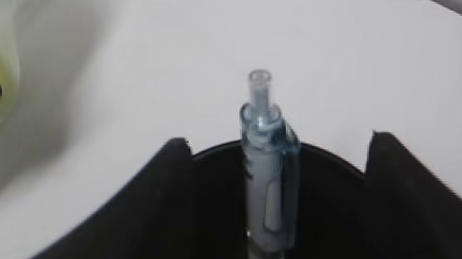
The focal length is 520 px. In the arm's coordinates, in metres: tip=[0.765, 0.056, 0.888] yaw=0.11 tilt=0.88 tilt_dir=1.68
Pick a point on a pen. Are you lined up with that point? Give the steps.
Pen: pixel (266, 227)
Spot straight below the gripper: (282, 193)
Offset right in the image: about -0.005 m
Offset up in the image: about -0.007 m
Image right, in the arm's axes = (cos(yaw), sin(yaw)) = (cos(0.11), sin(0.11)) = (0.994, 0.110)
Image up, in the arm's axes = (-sin(yaw), cos(yaw)) = (-0.110, 0.994)
Move = offset right * image right + offset up * image up = -0.005 * (0.994, 0.110) + (-0.007) * (-0.110, 0.994) = (-0.004, -0.008) m
New position = tip + move = (0.765, 0.056) + (-0.004, -0.008) = (0.761, 0.048) m
Length of the move = sqrt((-0.004)^2 + (-0.008)^2) = 0.009 m
Lined up (within 0.02 m)? 0.009 < 0.02, so yes
